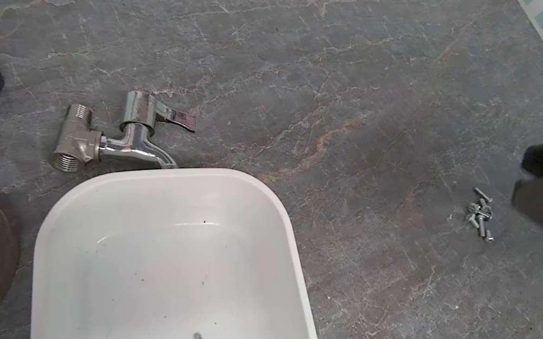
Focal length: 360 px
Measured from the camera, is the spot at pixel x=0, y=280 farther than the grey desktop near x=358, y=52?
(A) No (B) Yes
(A)
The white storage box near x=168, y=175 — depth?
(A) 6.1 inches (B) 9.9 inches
(B)
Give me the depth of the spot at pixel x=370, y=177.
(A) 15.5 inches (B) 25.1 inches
(A)
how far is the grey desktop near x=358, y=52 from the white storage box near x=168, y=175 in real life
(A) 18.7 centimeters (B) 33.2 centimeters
(B)
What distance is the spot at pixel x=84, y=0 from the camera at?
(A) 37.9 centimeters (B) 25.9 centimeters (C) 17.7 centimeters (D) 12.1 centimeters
(A)
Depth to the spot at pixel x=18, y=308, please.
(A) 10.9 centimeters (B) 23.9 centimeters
(B)
